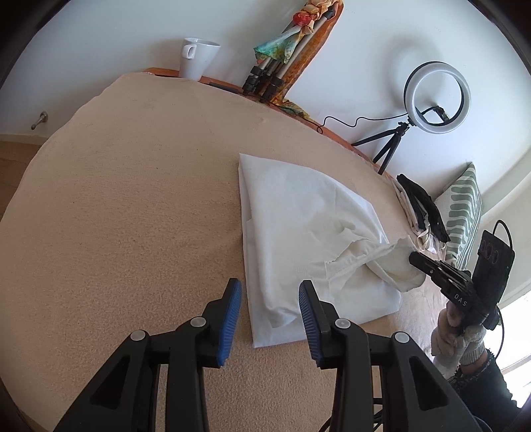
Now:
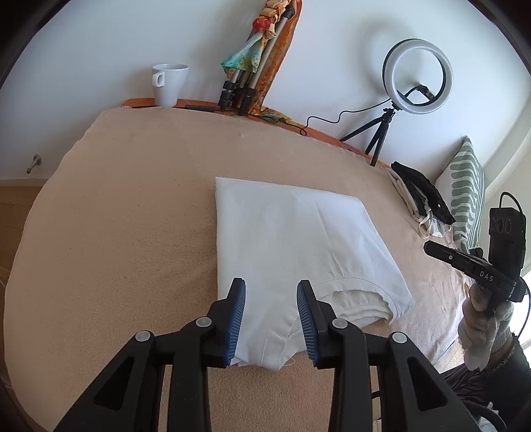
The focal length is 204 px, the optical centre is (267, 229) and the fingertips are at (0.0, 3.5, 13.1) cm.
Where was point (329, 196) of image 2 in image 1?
[346, 190]
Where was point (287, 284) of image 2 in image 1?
[303, 271]
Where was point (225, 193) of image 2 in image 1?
[250, 170]
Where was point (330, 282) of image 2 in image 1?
[341, 277]
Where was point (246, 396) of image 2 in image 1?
[256, 384]
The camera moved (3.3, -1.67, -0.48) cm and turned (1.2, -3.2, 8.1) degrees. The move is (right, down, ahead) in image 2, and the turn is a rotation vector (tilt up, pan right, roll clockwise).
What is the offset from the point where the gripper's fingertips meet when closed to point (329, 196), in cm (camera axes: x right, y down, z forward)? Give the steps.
In image 1: (346, 190)
Lens distortion: too large to triangulate
Depth by eye ≈ 28.5 cm
Right of the camera ≈ 8.9 cm
Down from the camera ≈ -4.7 cm
Offset = (right, down, depth) − fingertips = (8.9, -4.7, 28.5) − (0.0, 3.5, 13.1) = (8.9, -8.2, 15.4) cm
Between the fingers? no
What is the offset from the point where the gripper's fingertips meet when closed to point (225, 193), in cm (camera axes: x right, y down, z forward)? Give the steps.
In image 1: (250, 170)
Lens distortion: small
Without the rotation = (250, 170) rotated by (-1.2, 3.2, -8.1) degrees = (254, 177)
Disparity in x = 254 − 225 = 29 px
Pixels from centre = 254 − 267 = -13 px
Depth = (focal length × move right − pixels from centre × move ahead) / disparity = (204 × 3.3 − (-13) × (-0.48)) / 29 = (673.2 − 6.24) / 29 = 666.96 / 29 = 23.0 cm
Right of the camera ≈ -4.9 cm
Down from the camera ≈ -4.1 cm
Offset = (right, down, depth) − fingertips = (-4.9, -4.1, 23.0) − (0.0, 3.5, 13.1) = (-4.9, -7.6, 9.9) cm
Between the fingers? no
